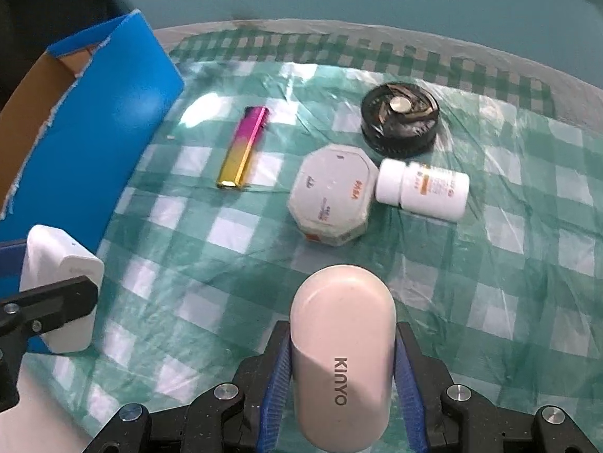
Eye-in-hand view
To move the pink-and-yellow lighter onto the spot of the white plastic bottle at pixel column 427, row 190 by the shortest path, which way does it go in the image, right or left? right
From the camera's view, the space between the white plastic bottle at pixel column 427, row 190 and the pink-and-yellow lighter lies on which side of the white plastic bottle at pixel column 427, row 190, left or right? left
